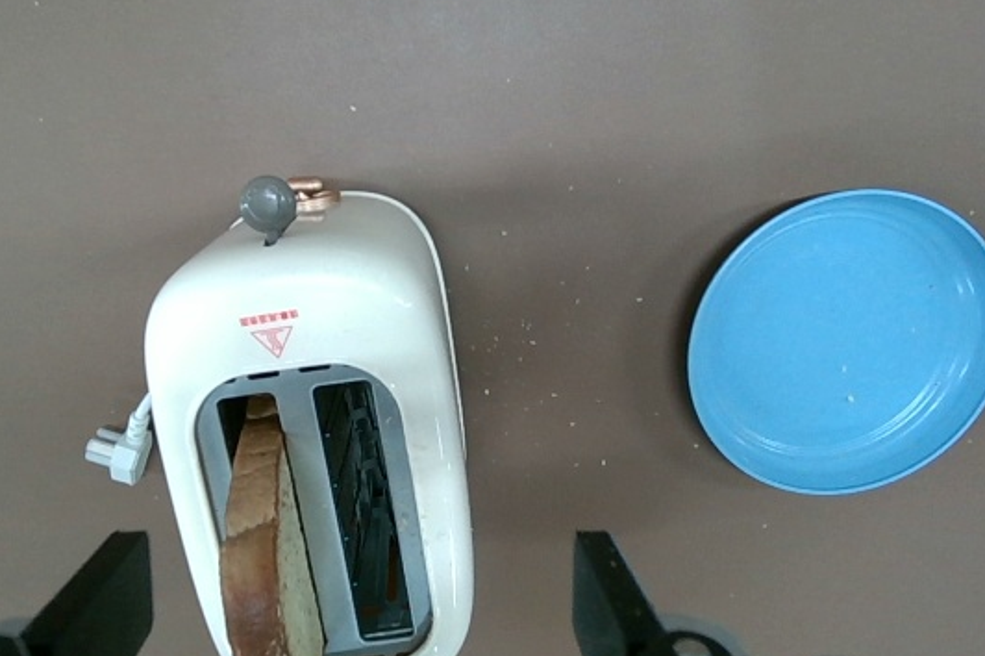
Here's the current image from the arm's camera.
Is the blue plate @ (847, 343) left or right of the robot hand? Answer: Right.
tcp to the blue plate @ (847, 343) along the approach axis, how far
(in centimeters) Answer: Approx. 29.8 cm.
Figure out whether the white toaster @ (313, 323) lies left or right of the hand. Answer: Left.
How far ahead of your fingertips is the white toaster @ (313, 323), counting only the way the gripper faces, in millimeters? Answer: Approx. 130 mm.
